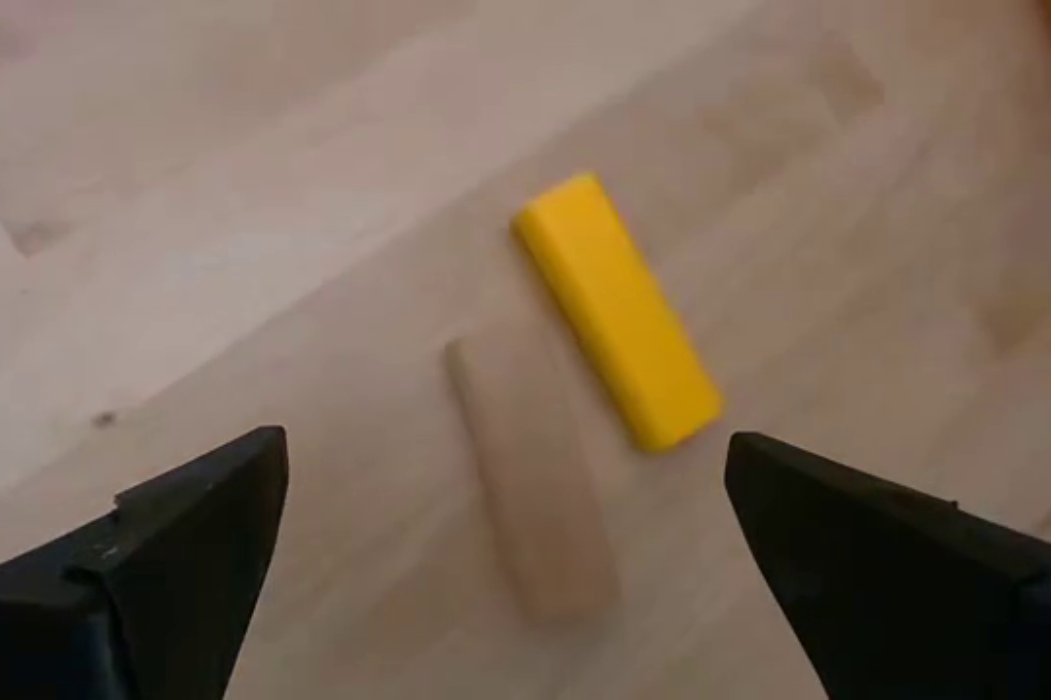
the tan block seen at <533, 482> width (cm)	3.0
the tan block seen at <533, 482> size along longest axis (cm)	8.4
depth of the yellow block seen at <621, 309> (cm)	17.0
